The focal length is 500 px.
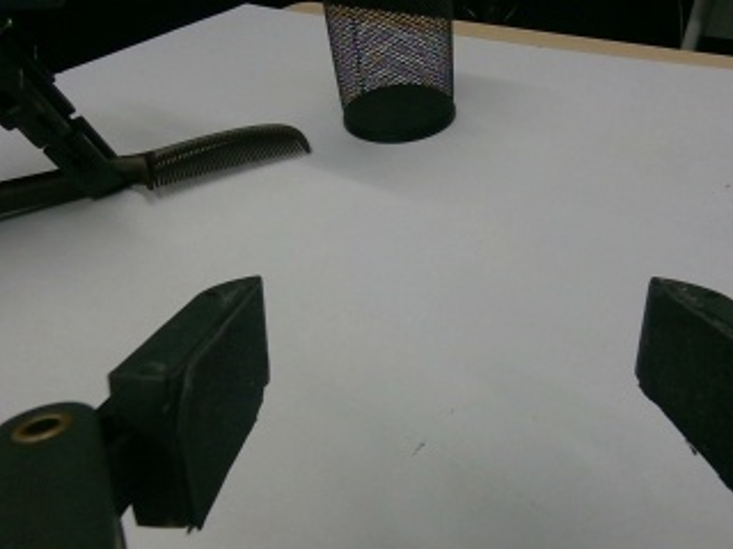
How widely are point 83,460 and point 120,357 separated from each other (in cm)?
19.2

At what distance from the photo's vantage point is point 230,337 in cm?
7.9

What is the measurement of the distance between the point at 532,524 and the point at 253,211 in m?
0.22

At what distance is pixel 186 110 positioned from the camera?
41.9cm

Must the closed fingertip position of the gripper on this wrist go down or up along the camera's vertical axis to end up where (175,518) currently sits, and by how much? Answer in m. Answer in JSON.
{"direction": "down", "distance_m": 0.026}

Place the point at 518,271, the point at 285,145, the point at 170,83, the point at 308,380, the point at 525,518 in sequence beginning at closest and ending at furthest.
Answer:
the point at 525,518, the point at 308,380, the point at 518,271, the point at 285,145, the point at 170,83

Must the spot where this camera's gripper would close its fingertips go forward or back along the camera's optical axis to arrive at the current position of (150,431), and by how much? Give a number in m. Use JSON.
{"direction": "back", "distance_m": 0.046}

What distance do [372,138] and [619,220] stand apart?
17.2 centimetres

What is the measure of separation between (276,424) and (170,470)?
0.13 meters

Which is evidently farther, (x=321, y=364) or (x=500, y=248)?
(x=500, y=248)

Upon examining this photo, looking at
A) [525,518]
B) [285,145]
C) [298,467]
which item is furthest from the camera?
[285,145]

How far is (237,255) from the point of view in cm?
27.3

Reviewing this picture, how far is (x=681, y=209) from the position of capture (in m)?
0.25

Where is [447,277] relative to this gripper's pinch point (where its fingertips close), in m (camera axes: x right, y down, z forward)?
(0.021, -0.005, 0.127)

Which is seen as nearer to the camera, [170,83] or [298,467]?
[298,467]

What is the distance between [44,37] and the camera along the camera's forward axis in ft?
3.80

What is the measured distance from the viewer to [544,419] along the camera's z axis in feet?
0.58

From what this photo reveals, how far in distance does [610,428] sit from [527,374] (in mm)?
36

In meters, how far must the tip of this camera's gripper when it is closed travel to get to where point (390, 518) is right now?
0.09

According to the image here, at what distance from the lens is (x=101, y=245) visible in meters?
0.29

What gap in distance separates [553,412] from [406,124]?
0.720ft

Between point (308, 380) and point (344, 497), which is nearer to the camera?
point (344, 497)

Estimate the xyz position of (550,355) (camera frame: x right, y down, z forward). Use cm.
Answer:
(7.5, 3.3, 19.7)

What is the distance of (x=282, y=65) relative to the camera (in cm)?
47.3

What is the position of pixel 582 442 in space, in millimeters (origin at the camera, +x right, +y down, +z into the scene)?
(76, 59, 169)

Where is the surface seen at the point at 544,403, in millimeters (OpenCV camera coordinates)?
(67, 49, 182)

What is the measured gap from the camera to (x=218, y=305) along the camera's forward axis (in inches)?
3.27
